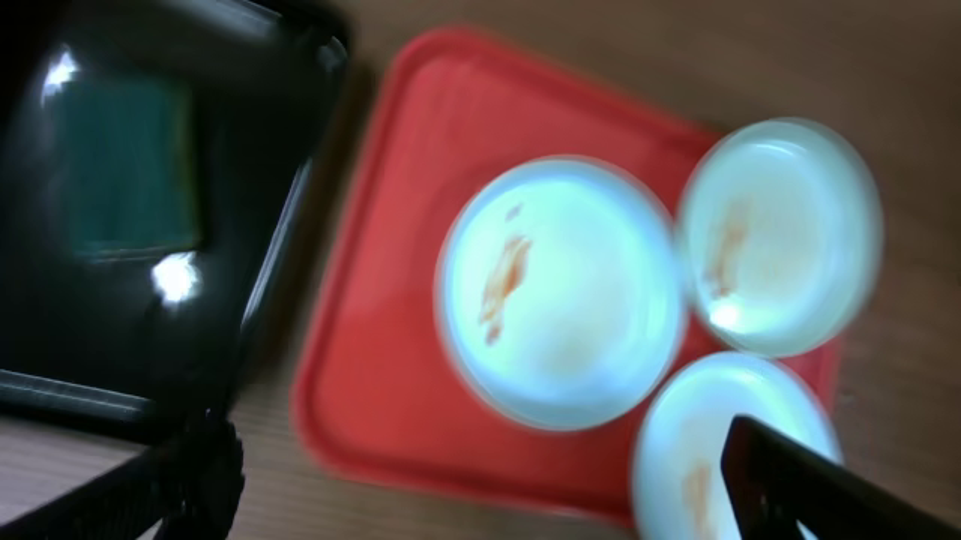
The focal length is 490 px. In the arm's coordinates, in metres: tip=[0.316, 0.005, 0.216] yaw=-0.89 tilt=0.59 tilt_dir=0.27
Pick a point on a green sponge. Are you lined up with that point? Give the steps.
Green sponge: at (122, 117)
Where the gripper would land: (388, 350)
Error right in the picture ≈ -0.145 m
Error up in the picture ≈ 0.126 m
Picture right, in the arm's axes = (cos(yaw), sin(yaw)) = (cos(-0.89), sin(-0.89)) = (0.629, -0.777)
Picture up, in the arm's axes = (-sin(yaw), cos(yaw)) = (0.777, 0.629)
Move = error right · picture right + error up · picture up = -0.145 · (0.629, -0.777) + 0.126 · (0.777, 0.629) = (0.007, 0.192) m
New position = tip + move = (0.316, 0.005) + (0.007, 0.192) = (0.323, 0.197) m
Distance to move = √(0.007² + 0.192²) = 0.192 m
Lined up (within 0.02 m)? 0.192 ≥ 0.02, so no
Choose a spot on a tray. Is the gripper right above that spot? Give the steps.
Tray: at (482, 110)
Where the gripper would land: (388, 350)
Error right in the picture ≈ 0.060 m
Error up in the picture ≈ 0.166 m
Picture right, in the arm's axes = (cos(yaw), sin(yaw)) = (cos(-0.89), sin(-0.89)) = (0.629, -0.777)
Picture up, in the arm's axes = (-sin(yaw), cos(yaw)) = (0.777, 0.629)
Move = error right · picture right + error up · picture up = 0.060 · (0.629, -0.777) + 0.166 · (0.777, 0.629) = (0.167, 0.058) m
New position = tip + move = (0.316, 0.005) + (0.167, 0.058) = (0.483, 0.063) m
Distance to move = √(0.167² + 0.058²) = 0.177 m
Lined up (within 0.02 m)? 0.177 ≥ 0.02, so no
